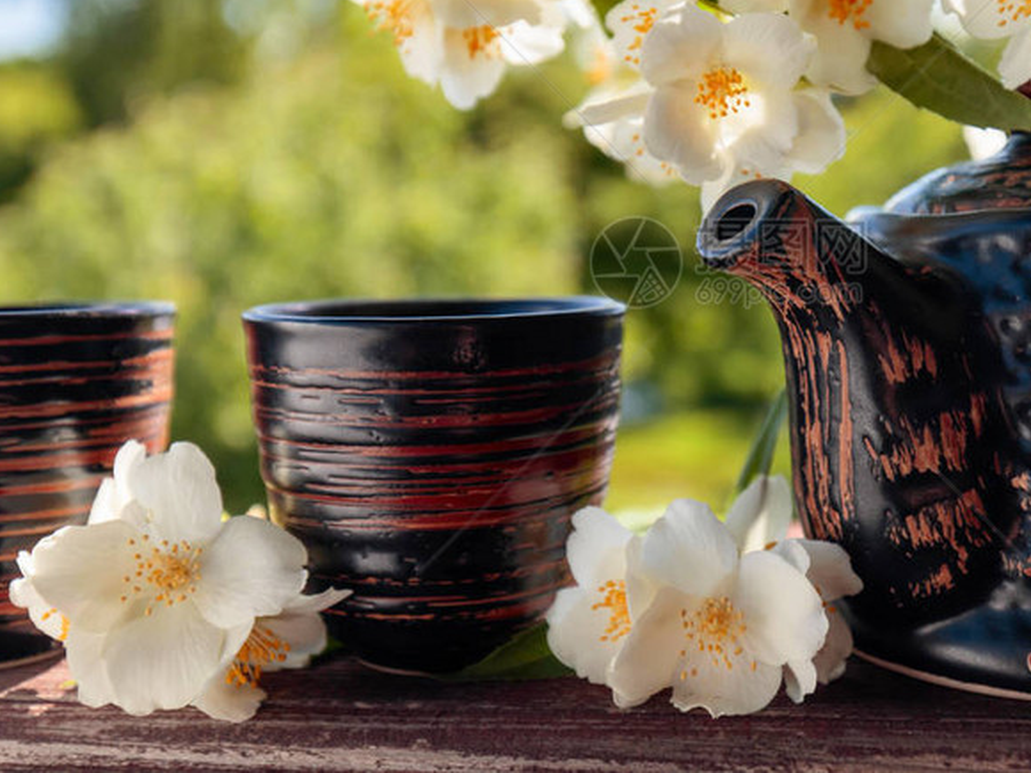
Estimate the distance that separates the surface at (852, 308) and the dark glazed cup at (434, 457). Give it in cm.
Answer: 8.0 centimetres
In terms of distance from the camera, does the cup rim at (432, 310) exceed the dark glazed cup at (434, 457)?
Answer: yes
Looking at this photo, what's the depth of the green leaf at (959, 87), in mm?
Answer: 329 millimetres
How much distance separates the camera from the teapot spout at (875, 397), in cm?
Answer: 31.0 centimetres
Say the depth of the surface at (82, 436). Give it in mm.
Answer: 337 millimetres
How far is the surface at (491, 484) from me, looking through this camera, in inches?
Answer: 12.5 inches
